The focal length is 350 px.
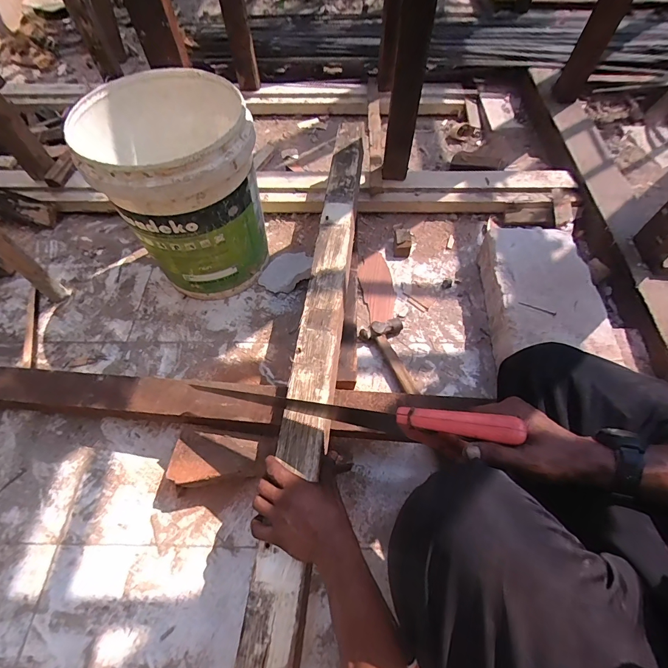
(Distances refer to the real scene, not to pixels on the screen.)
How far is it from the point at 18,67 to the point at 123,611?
2000mm

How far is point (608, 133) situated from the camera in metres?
1.140

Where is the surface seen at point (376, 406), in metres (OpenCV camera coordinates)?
(0.070, 0.120, 0.585)

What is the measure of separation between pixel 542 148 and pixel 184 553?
1348 mm

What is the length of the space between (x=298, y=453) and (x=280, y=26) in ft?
5.342

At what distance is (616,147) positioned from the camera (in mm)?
1103

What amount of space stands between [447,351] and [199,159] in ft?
1.958

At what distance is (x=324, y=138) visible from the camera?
1.244 metres

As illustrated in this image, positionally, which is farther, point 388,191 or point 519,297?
point 388,191

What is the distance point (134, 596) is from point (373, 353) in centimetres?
59.4

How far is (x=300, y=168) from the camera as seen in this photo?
1.147 metres

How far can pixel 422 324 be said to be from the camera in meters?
0.810

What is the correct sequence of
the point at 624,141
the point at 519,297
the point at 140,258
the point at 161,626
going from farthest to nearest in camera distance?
the point at 624,141 → the point at 140,258 → the point at 519,297 → the point at 161,626

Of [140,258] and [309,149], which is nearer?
[140,258]

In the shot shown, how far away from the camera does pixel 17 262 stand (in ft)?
2.420

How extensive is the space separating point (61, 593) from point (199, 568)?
0.220 meters

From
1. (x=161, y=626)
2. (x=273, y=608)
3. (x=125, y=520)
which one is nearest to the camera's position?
(x=273, y=608)

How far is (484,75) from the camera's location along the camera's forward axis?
126.3cm

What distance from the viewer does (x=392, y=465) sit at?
66.2 cm

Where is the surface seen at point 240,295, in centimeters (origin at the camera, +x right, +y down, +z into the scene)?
(-22.7, -9.4, 86.3)

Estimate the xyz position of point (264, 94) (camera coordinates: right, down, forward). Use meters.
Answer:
(-0.251, -0.864, 1.281)

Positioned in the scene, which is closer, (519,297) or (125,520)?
(125,520)

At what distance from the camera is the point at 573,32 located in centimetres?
125.8
